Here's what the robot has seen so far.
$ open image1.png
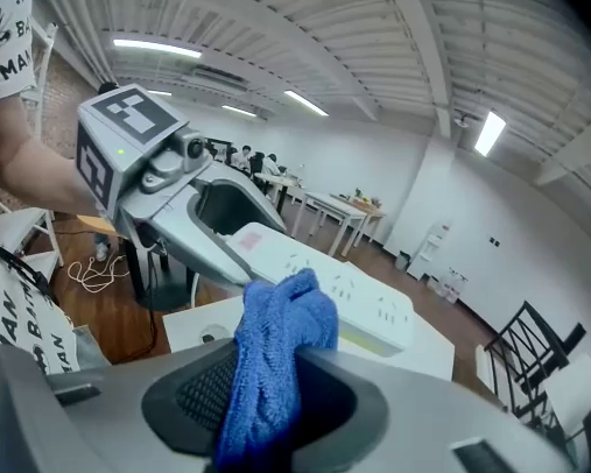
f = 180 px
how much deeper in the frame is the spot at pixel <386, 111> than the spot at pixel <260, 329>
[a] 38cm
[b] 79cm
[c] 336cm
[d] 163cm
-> c
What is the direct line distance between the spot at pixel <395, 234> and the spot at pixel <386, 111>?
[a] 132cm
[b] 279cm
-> b
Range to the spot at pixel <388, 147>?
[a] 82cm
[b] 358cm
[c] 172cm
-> b
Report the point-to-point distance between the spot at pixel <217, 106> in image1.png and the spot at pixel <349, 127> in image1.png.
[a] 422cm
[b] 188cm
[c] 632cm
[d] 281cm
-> a
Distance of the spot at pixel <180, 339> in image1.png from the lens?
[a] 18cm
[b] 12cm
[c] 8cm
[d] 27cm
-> d
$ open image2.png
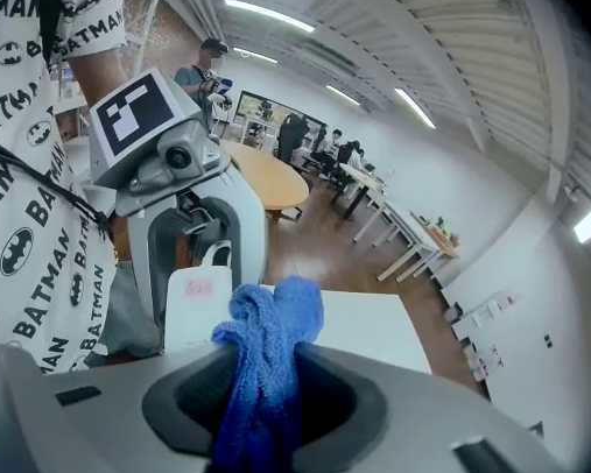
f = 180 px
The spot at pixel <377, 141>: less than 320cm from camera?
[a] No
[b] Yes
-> a
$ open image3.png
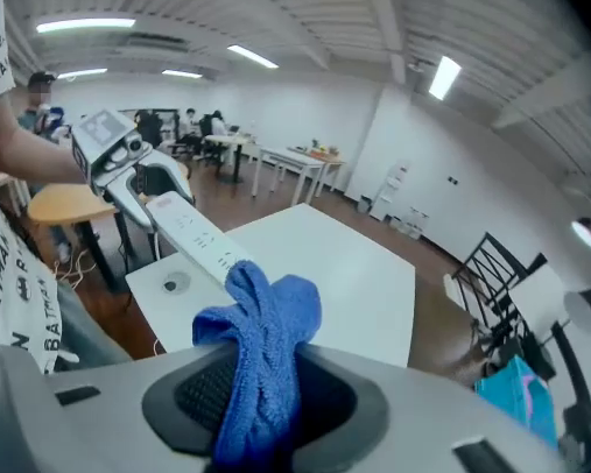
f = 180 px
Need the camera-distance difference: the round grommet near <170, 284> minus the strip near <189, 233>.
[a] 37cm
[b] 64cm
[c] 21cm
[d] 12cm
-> d
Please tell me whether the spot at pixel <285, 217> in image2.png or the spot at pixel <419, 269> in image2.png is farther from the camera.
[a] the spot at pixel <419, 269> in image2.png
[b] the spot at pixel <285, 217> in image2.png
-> a
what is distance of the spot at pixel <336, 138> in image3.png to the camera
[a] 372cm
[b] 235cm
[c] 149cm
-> a
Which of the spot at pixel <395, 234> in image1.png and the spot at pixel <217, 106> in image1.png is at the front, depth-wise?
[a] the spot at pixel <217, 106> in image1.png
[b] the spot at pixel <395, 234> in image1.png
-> b
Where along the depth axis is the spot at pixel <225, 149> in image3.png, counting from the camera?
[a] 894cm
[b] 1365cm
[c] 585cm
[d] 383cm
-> d
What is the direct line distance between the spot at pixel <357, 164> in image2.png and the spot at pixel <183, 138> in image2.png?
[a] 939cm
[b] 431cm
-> b
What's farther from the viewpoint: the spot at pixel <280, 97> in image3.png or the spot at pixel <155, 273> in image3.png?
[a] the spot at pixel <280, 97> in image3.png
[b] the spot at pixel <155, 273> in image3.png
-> a
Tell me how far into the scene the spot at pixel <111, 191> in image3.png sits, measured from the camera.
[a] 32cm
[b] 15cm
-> b
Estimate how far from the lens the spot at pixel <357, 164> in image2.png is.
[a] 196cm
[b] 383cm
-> b
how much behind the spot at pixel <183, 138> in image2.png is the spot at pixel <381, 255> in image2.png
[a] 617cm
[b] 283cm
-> b
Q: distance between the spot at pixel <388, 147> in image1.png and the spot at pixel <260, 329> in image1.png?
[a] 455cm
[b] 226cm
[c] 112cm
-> a
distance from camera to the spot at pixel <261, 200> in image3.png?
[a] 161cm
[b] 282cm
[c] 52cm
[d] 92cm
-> b
